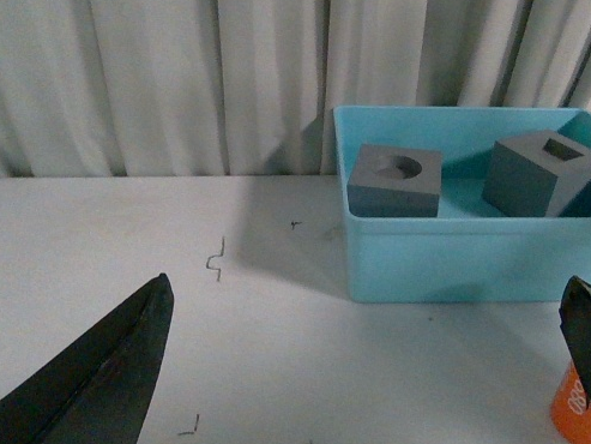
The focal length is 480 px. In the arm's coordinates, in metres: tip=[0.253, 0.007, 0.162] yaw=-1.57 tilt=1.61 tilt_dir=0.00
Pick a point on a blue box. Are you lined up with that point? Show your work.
Blue box: at (466, 255)
Where the gripper would land, going straight down: below the image
Gap right in the image ≈ 0.129 m
Gap up in the image ≈ 0.250 m
Image right, in the arm's axes = (cos(yaw), sin(yaw)) = (cos(-1.57), sin(-1.57)) = (0.001, -1.000)
Image up, in the arm's axes = (-sin(yaw), cos(yaw)) = (1.000, 0.001)
Move = gap right · image right + gap up · image up = 0.129 · (0.001, -1.000) + 0.250 · (1.000, 0.001) = (0.250, -0.129) m
New position = tip + move = (0.253, 0.007) + (0.250, -0.129) = (0.503, -0.122) m
Distance to move = √(0.250² + (-0.129)²) = 0.281 m
Lined up (within 0.02 m)? 0.281 ≥ 0.02, so no
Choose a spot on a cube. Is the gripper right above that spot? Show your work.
Cube: at (394, 183)
Where the gripper would land, going straight down: below the image
Gap right in the image ≈ 0.076 m
Gap up in the image ≈ 0.323 m
Image right, in the arm's axes = (cos(yaw), sin(yaw)) = (cos(-1.57), sin(-1.57)) = (0.001, -1.000)
Image up, in the arm's axes = (-sin(yaw), cos(yaw)) = (1.000, 0.001)
Move = gap right · image right + gap up · image up = 0.076 · (0.001, -1.000) + 0.323 · (1.000, 0.001) = (0.323, -0.076) m
New position = tip + move = (0.253, 0.007) + (0.323, -0.076) = (0.576, -0.069) m
Distance to move = √(0.323² + (-0.076)²) = 0.332 m
Lined up (within 0.02 m)? 0.332 ≥ 0.02, so no
